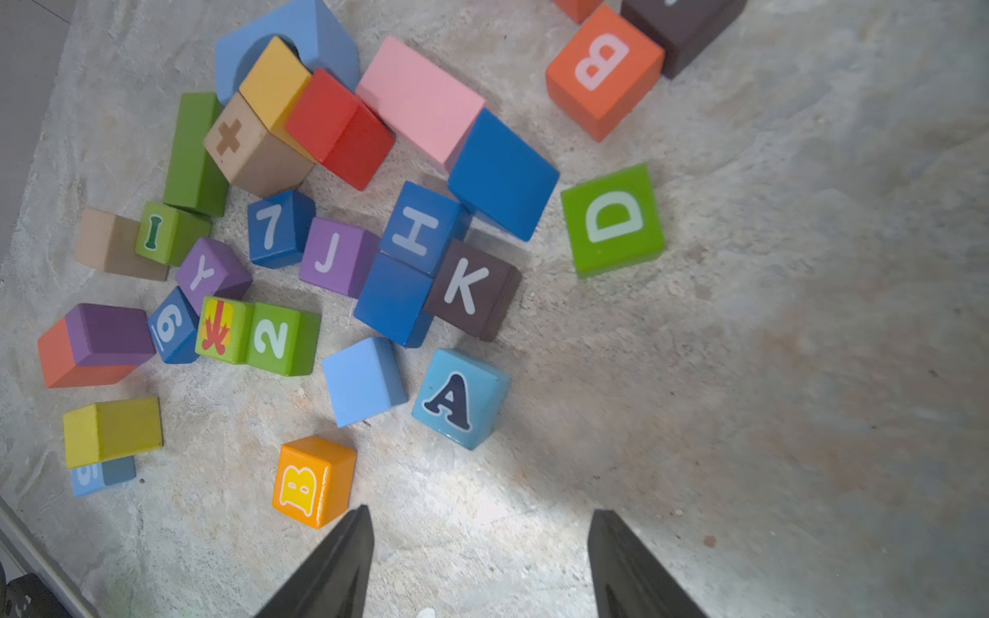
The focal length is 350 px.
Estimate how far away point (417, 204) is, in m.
0.149
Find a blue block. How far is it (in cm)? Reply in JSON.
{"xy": [502, 178], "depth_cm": 13.4}
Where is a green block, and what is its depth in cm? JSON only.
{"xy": [609, 207], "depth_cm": 12.5}
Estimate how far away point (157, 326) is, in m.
0.200
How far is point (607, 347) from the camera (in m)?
0.139
